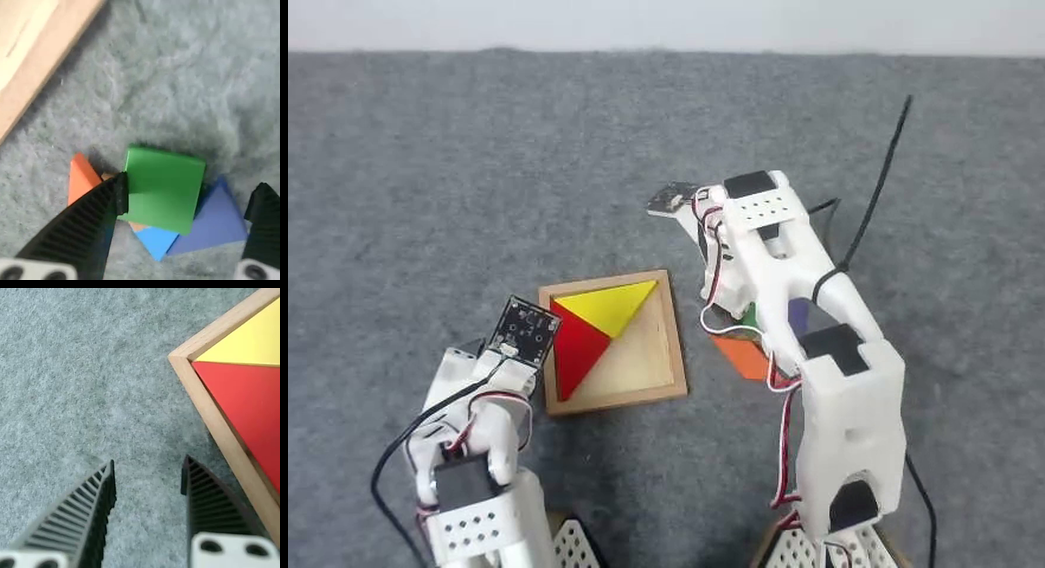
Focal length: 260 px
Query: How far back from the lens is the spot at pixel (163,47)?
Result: ~9.6 centimetres
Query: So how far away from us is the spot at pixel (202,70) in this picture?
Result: ~9.8 centimetres
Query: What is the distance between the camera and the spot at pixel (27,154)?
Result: ~13.5 centimetres
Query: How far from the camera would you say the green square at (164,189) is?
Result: ~12.3 centimetres
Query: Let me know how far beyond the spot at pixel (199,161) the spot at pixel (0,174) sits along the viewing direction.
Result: ~3.2 centimetres
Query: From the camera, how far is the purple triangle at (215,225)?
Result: ~13.2 centimetres
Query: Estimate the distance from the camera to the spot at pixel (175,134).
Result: ~11.5 centimetres
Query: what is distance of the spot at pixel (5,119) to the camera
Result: ~11.3 centimetres
